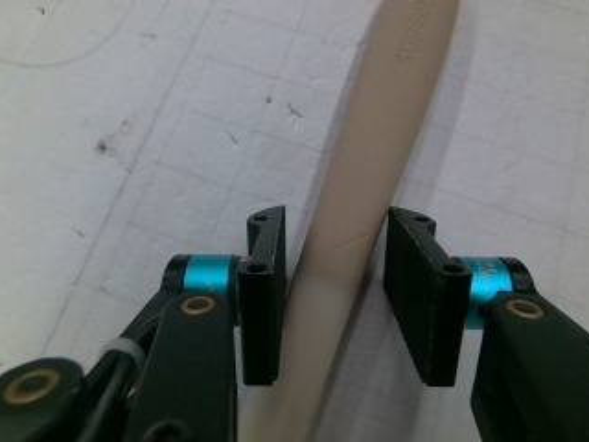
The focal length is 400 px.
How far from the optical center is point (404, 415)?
0.332ft

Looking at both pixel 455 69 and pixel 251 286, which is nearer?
pixel 251 286

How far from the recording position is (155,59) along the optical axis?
0.131 meters

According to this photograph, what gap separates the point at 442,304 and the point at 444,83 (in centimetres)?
8.6

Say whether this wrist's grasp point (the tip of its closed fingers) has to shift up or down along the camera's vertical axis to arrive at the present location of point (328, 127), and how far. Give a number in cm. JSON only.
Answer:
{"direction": "up", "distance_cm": 3.6}

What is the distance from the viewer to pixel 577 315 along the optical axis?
0.107 m

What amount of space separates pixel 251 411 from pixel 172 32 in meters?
0.119

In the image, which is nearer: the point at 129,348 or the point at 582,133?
the point at 129,348

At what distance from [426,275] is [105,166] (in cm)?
9.8

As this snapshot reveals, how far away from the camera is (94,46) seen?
0.132 m

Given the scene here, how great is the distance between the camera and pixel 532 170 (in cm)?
11.9

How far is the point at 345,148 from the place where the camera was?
0.305 ft

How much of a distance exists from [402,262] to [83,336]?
3.36 inches

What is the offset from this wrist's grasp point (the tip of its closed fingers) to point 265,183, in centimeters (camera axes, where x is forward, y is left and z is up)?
(0.6, 1.9, 1.9)

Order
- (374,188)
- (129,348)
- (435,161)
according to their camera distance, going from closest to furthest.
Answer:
(129,348) < (374,188) < (435,161)

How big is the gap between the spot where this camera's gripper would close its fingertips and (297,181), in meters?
0.022

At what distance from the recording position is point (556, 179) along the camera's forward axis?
11.8 cm

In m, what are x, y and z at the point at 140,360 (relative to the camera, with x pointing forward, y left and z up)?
(0.061, 0.024, -0.021)

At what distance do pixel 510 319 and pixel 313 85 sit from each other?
0.302 ft

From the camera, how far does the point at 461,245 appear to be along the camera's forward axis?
0.113 meters

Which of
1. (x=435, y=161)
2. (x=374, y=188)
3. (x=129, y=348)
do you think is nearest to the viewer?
(x=129, y=348)

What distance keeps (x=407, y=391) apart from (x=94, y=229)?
0.319 feet

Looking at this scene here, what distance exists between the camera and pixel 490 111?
0.125 meters

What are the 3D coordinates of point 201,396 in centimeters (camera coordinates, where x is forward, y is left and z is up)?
(4.7, 1.1, -2.1)

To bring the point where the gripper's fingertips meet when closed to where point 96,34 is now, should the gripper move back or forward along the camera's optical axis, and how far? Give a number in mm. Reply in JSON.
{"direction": "forward", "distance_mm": 20}

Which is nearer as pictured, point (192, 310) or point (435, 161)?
point (192, 310)

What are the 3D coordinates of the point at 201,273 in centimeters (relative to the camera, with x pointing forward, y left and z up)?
(7.5, 1.7, -1.0)
